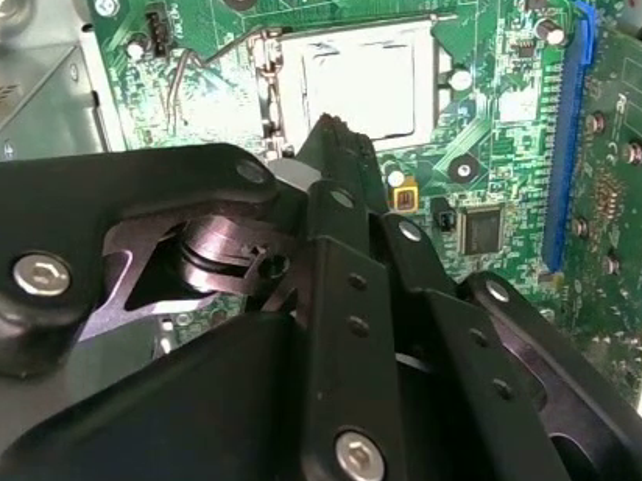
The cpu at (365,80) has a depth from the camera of 8.1 in.
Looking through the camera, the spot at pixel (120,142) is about 8.8 in away.
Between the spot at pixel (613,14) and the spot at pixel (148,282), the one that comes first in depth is the spot at pixel (148,282).
